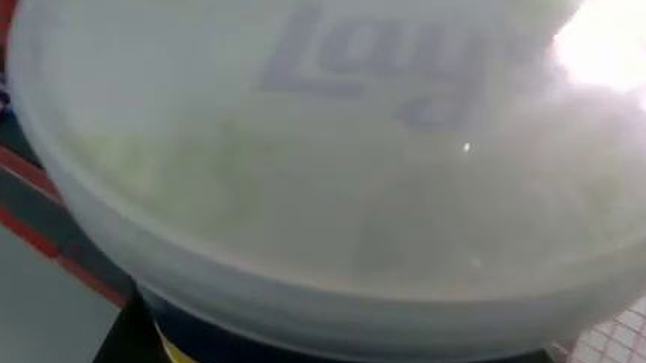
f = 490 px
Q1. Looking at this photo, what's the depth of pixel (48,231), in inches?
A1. 47.4 inches

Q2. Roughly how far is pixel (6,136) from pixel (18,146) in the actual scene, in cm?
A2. 4.1 centimeters

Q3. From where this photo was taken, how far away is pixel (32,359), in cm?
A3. 109.2 centimeters

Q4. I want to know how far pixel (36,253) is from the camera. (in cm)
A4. 124.0 centimeters

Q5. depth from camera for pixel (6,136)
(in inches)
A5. 33.2 inches

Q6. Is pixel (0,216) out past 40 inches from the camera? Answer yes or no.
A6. yes

